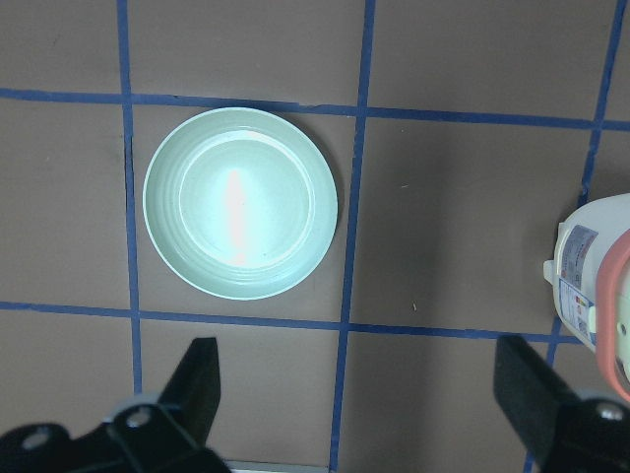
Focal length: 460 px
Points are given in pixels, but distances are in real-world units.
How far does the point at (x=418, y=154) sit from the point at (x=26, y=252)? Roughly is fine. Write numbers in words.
Four hundred forty-three millimetres
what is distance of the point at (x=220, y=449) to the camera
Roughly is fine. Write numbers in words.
Five hundred forty-two millimetres
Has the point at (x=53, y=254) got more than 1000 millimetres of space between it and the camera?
No
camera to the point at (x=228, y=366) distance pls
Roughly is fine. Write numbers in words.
Five hundred twenty-three millimetres
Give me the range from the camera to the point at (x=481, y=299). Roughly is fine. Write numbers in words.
Five hundred two millimetres
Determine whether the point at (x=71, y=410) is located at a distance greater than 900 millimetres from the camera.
No
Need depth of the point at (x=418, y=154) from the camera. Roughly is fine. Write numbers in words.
Four hundred seventy-seven millimetres
